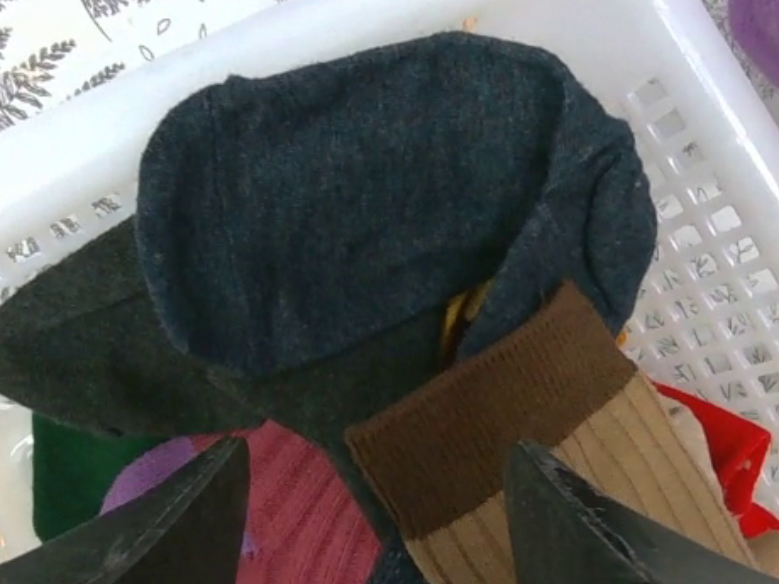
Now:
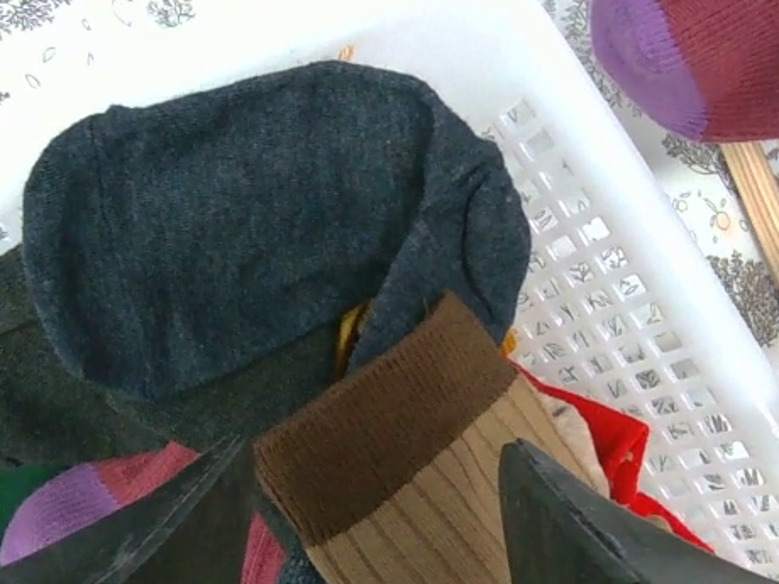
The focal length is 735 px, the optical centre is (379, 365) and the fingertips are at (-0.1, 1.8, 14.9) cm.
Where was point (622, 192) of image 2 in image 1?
[761, 179]
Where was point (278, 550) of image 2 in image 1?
[375, 541]
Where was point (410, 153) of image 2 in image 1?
[533, 131]
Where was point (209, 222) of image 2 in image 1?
[320, 199]
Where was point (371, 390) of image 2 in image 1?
[481, 381]
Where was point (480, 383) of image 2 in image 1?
[595, 379]
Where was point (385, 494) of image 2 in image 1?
[490, 490]
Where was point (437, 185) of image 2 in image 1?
[563, 166]
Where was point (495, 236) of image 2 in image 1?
[620, 223]
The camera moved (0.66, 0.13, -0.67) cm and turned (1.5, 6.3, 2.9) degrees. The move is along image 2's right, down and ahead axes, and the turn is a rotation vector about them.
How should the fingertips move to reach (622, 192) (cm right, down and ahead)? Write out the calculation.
Same point in image 1: (761, 179)
Lens distortion: small
With the camera's turn undone = (761, 179) rotated by (-1.5, -6.3, -2.9) degrees = (653, 192)
Disparity in x = 653 - 622 = 31 px
Pixels from centre = 653 - 379 = 274 px
Depth = (focal length × move right - pixels from centre × move ahead) / disparity = (735 × 0.66 - 274 × (-0.67)) / 31 = (485.1 - (-183.58)) / 31 = 668.68 / 31 = 21.6 cm
Right of the camera = (x - centre x) × depth / focal length = (622 - 379) × 21.6 / 735 = 7.1 cm
Down from the camera = (y - centre y) × depth / focal length = (192 - 365) × 21.6 / 735 = -5.1 cm
Offset = (right, down, depth) - fingertips = (7.1, -5.1, 21.6) - (-0.1, 1.8, 14.9) = (7.2, -6.9, 6.7) cm
Between the fingers? no
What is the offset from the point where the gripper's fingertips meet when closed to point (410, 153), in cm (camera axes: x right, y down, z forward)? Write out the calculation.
Same point in image 1: (533, 131)
Lens distortion: small
With the camera's turn undone = (533, 131) rotated by (-1.5, -6.3, -2.9) degrees = (438, 150)
Disparity in x = 438 - 410 = 28 px
Pixels from centre = 438 - 379 = 59 px
Depth = (focal length × move right - pixels from centre × move ahead) / disparity = (735 × 0.66 - 59 × (-0.67)) / 28 = (485.1 - (-39.53)) / 28 = 524.63 / 28 = 18.7 cm
Right of the camera = (x - centre x) × depth / focal length = (410 - 379) × 18.7 / 735 = 0.8 cm
Down from the camera = (y - centre y) × depth / focal length = (153 - 365) × 18.7 / 735 = -5.4 cm
Offset = (right, down, depth) - fingertips = (0.8, -5.4, 18.7) - (-0.1, 1.8, 14.9) = (0.9, -7.2, 3.8) cm
Between the fingers? no
